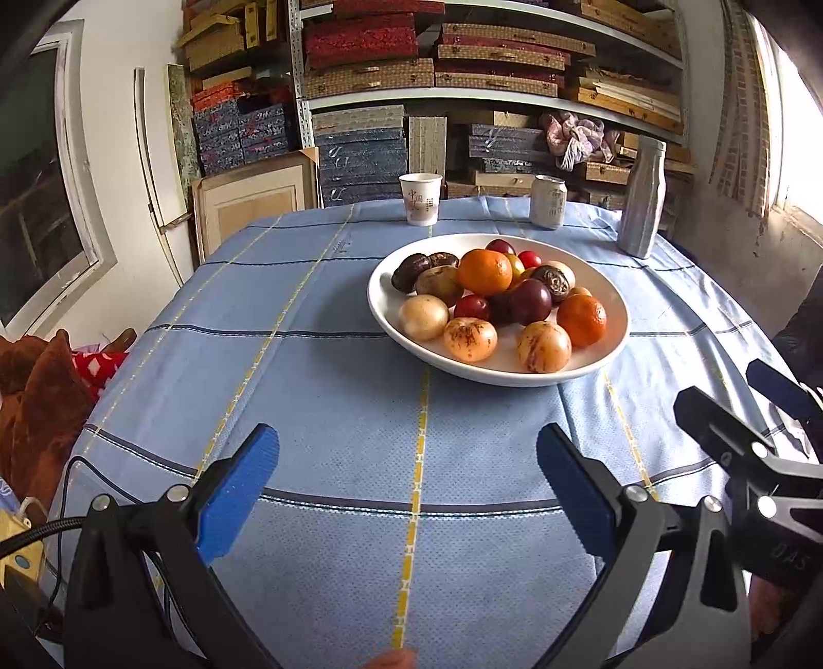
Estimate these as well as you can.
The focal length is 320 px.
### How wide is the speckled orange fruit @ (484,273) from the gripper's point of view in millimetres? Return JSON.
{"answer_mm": 48}

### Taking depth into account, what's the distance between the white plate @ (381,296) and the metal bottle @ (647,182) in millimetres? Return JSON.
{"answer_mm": 462}

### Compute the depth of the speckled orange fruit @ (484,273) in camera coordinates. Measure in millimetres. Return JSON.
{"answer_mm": 254}

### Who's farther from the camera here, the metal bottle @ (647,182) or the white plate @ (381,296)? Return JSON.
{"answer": "metal bottle"}

